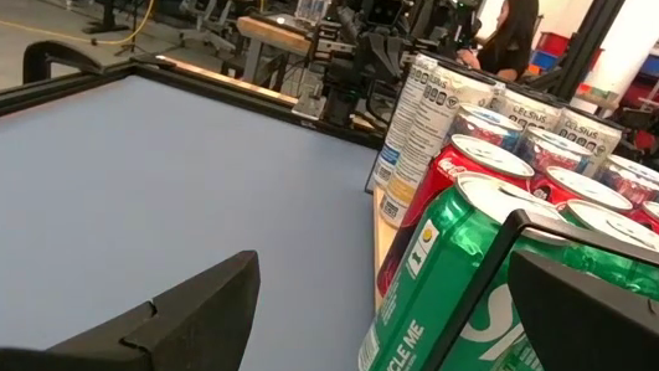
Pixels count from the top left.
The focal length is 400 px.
I'd like the distance from the camera to the spot at (514,328). [m]
approx. 0.152 m

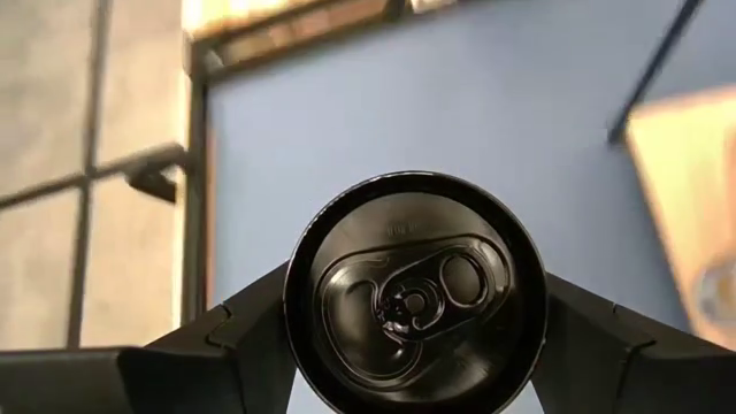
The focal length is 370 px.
I'd like the distance from the camera to the spot at (191,244). [m]
approx. 0.417 m

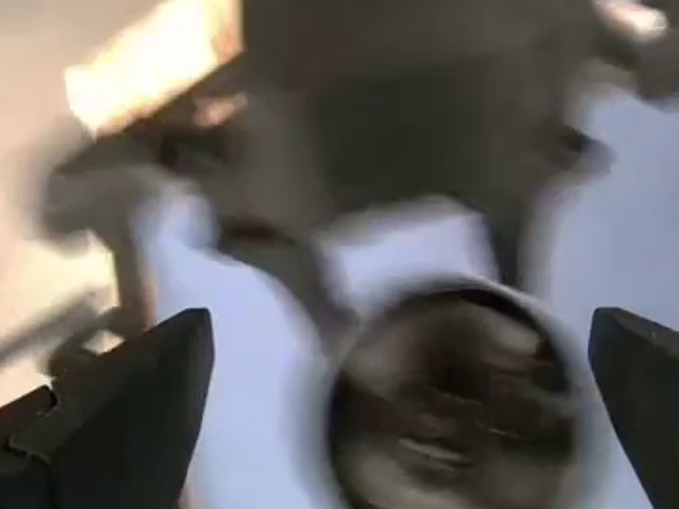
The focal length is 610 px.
I'd like the distance from the camera to the spot at (534,332). [m]
approx. 0.109 m

